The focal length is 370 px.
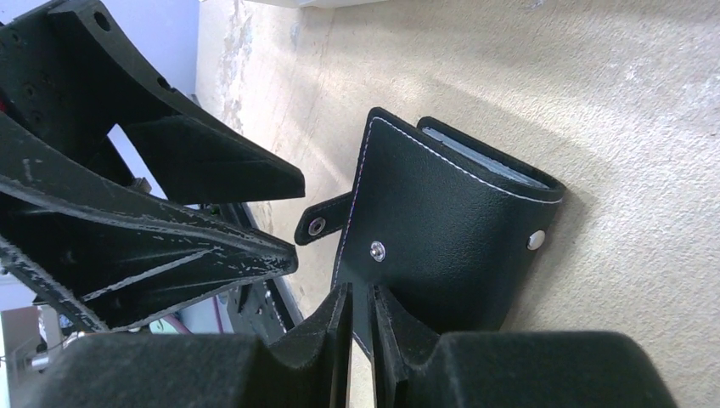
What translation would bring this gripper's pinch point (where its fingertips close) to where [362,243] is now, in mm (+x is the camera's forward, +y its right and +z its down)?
(8, 0, -12)

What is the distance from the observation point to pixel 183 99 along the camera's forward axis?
0.560ft

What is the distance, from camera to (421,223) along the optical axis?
0.127 m

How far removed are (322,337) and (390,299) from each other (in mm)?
36

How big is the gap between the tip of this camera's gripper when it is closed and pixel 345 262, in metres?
0.022

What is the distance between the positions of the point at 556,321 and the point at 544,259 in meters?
0.020

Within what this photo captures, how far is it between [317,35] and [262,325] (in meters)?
0.257

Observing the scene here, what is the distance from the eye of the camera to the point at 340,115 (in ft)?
0.714

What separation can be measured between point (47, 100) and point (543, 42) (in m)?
0.176

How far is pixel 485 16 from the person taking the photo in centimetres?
13.1

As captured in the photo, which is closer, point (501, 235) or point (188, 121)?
point (501, 235)

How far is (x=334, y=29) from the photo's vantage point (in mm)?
217

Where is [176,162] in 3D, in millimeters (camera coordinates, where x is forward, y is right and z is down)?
(180, -94, -23)

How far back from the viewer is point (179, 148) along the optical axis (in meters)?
0.174

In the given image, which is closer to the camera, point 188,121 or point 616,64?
point 616,64

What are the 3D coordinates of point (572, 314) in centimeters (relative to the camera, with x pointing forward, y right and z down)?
(11.3, 6.3, 3.2)

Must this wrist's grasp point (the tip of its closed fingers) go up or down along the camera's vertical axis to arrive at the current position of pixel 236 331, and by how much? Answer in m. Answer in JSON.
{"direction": "down", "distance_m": 0.115}

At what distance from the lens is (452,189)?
0.377ft

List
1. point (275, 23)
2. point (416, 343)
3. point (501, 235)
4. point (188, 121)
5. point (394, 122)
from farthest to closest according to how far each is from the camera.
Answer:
point (275, 23) > point (188, 121) > point (394, 122) > point (501, 235) > point (416, 343)

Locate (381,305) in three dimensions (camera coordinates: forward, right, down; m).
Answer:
(0.109, 0.004, 0.028)

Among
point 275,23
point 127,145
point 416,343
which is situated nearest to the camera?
point 416,343

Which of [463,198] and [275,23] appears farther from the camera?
[275,23]

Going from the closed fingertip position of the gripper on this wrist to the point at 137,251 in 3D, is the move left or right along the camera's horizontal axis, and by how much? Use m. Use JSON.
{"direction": "left", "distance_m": 0.086}

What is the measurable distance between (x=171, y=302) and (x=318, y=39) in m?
0.174

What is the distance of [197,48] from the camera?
561 mm

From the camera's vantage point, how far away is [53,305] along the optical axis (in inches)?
5.25
